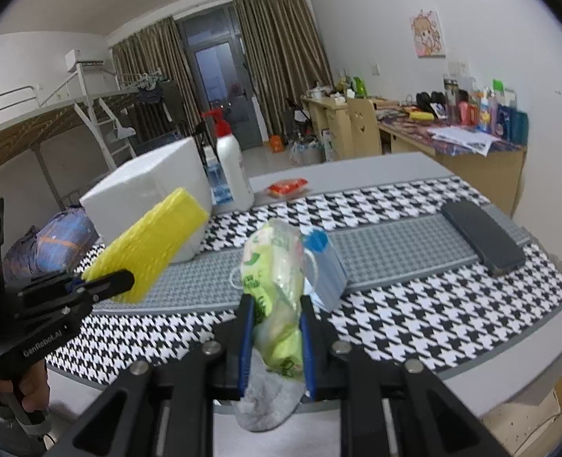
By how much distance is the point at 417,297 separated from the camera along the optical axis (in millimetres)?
225

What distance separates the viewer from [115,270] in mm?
155

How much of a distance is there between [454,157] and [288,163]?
7.958ft

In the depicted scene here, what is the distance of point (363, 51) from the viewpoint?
5.983 feet

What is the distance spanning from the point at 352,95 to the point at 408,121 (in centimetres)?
95.3

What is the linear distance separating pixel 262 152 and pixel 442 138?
312.1cm

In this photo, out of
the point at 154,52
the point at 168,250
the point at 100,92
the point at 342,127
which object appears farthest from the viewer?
the point at 154,52

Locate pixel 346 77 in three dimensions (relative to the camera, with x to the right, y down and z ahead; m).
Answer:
(0.788, -1.814, 2.415)

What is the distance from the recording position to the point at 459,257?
0.25m

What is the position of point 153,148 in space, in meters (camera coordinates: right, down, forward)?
(-1.891, -1.214, 3.107)

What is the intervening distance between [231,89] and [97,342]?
4.00 m

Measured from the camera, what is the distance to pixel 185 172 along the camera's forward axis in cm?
37.7

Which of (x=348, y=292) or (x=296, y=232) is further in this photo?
(x=348, y=292)

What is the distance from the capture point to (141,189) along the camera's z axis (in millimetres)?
288

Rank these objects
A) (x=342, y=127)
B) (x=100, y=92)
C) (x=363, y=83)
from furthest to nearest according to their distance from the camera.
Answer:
1. (x=100, y=92)
2. (x=363, y=83)
3. (x=342, y=127)

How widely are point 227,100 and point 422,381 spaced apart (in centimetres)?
414.5

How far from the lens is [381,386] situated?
0.06m

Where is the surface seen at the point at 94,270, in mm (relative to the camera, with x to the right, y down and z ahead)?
(-145, 31, 145)

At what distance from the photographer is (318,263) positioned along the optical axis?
0.659 ft

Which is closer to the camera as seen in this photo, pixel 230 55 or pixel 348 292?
pixel 348 292

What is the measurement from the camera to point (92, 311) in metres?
0.30

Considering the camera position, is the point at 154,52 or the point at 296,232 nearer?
the point at 296,232

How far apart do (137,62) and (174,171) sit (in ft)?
13.90
